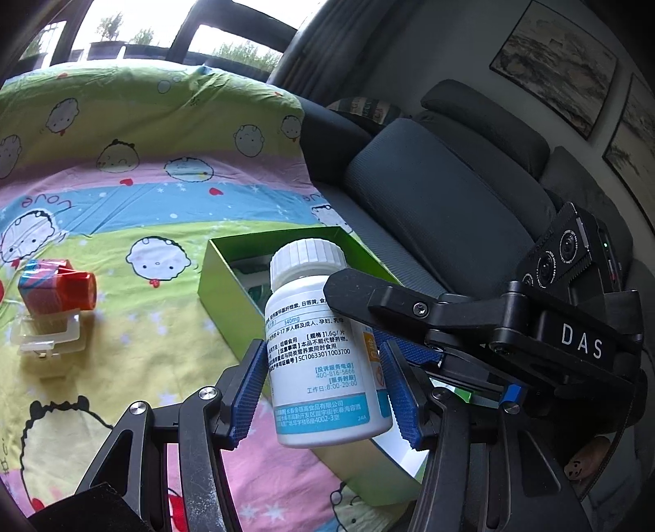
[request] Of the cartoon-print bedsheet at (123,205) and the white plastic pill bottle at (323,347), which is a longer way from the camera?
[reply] The cartoon-print bedsheet.
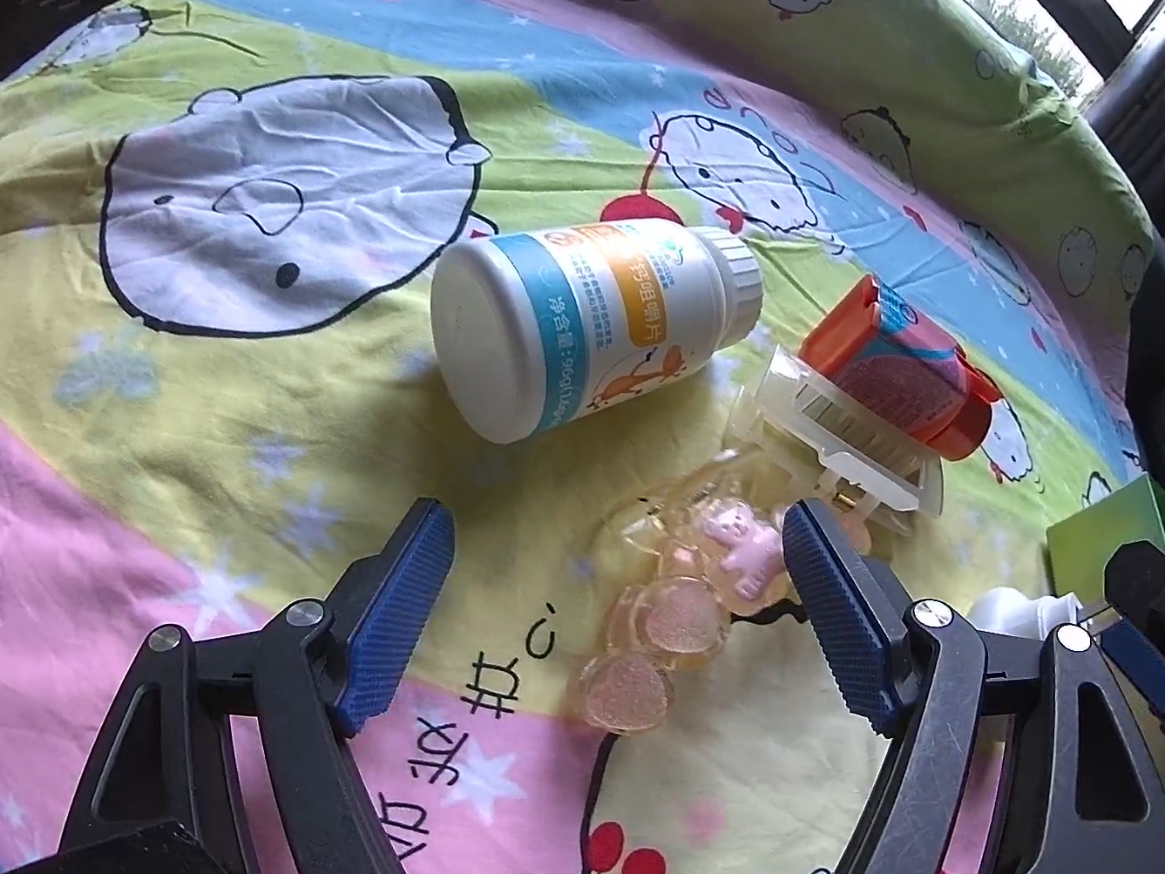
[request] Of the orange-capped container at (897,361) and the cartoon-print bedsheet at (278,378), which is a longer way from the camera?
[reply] The orange-capped container.
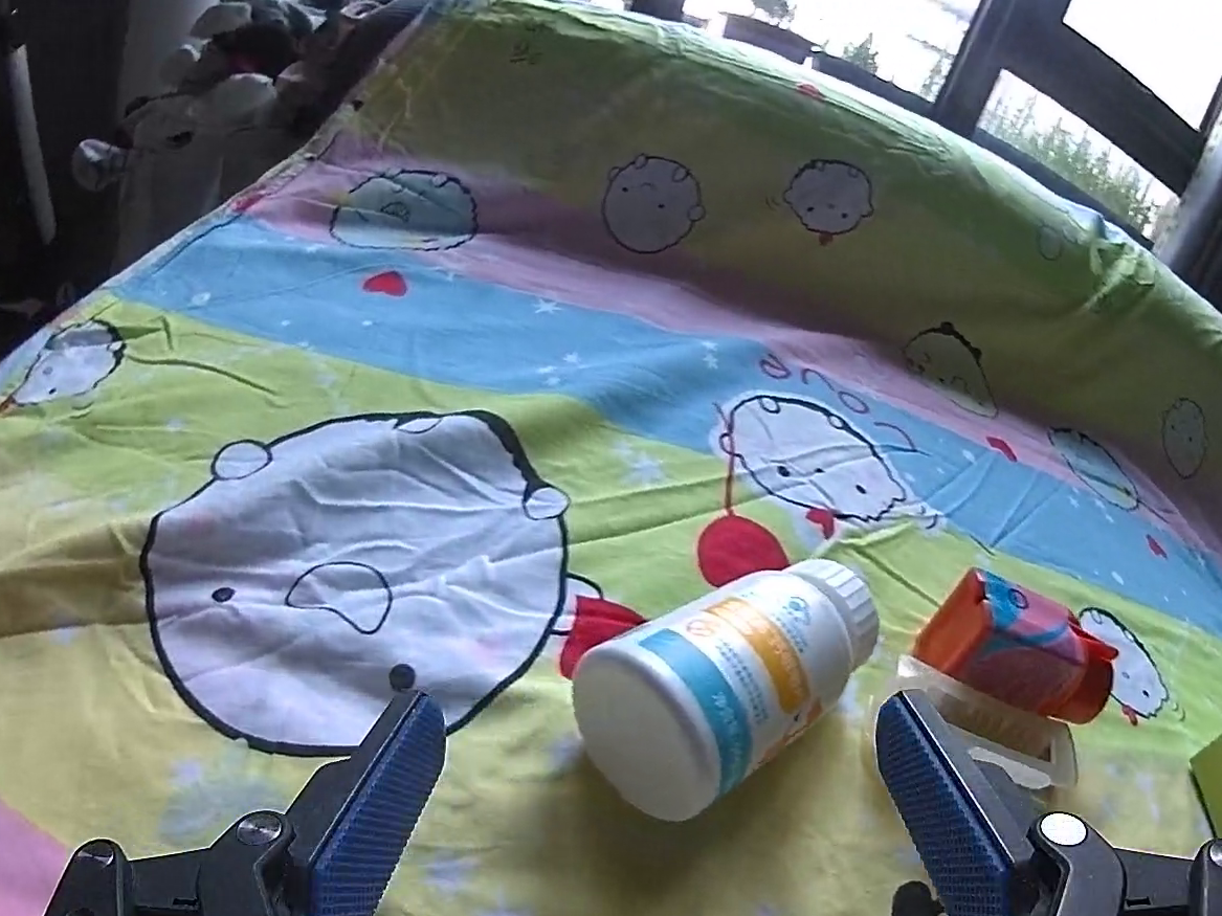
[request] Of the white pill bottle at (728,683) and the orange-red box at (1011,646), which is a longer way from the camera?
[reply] The orange-red box.
